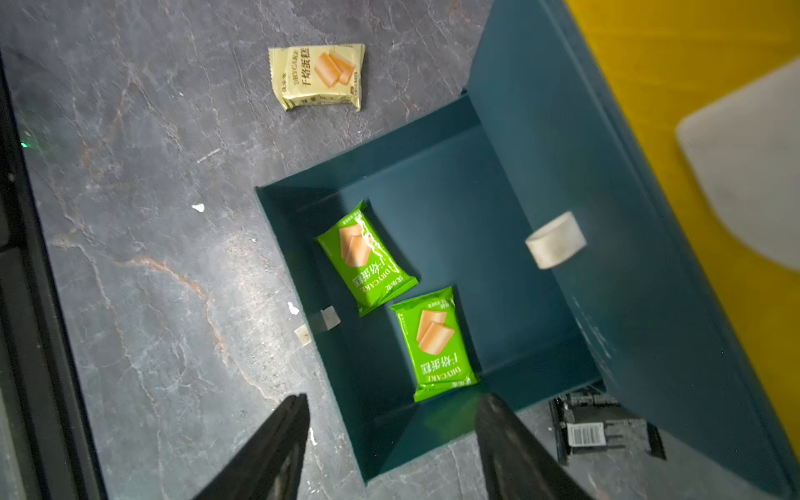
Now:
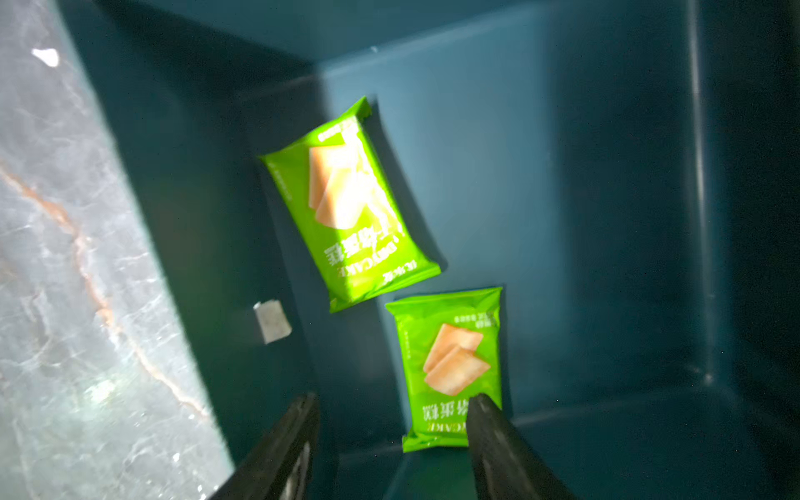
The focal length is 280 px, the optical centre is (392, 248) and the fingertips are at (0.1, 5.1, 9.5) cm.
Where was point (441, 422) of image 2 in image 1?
[434, 374]
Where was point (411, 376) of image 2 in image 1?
[410, 346]
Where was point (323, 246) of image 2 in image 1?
[351, 277]
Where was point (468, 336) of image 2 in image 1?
[438, 314]
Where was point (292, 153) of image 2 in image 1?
[330, 233]
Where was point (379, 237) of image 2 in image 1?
[380, 267]
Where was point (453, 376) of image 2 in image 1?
[434, 341]
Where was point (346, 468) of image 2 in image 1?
[380, 426]
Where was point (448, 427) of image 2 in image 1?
[438, 377]
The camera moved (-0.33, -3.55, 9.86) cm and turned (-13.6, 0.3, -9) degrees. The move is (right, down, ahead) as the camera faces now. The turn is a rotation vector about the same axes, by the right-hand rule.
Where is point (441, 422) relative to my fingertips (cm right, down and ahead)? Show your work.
Same point in image 1: (434, 374)
Lens distortion: small
Without the rotation = (434, 374) rotated by (13.6, -0.3, 9) degrees = (416, 305)
Parallax in y = 305 - 422 = -117 px
Pixels from centre = 305 - 248 = 57 px
Depth = (focal length × move down - pixels from centre × move ahead) / parallax = (280 × (-3.55) - 57 × 9.86) / (-117) = (-994 - 562.02) / (-117) = -1556.02 / (-117) = 13.3 cm
Right of the camera ≈ 2.4 cm
Down from the camera ≈ 7.7 cm
Offset = (right, down, depth) - fingertips = (2.4, 7.7, 13.3) - (0.1, 5.1, 9.5) = (2.3, 2.6, 3.8) cm
Between the fingers? no
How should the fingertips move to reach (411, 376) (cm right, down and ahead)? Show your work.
Same point in image 1: (410, 346)
Lens distortion: small
Without the rotation = (410, 346) rotated by (13.6, -0.3, 9) degrees = (398, 278)
Parallax in y = 278 - 376 = -98 px
Pixels from centre = 278 - 248 = 30 px
Depth = (focal length × move down - pixels from centre × move ahead) / parallax = (280 × (-3.55) - 30 × 9.86) / (-98) = (-994 - 295.8) / (-98) = -1289.8 / (-98) = 13.2 cm
Right of the camera ≈ 0.9 cm
Down from the camera ≈ 5.6 cm
Offset = (right, down, depth) - fingertips = (0.9, 5.6, 13.2) - (0.1, 5.1, 9.5) = (0.8, 0.5, 3.7) cm
Between the fingers? no
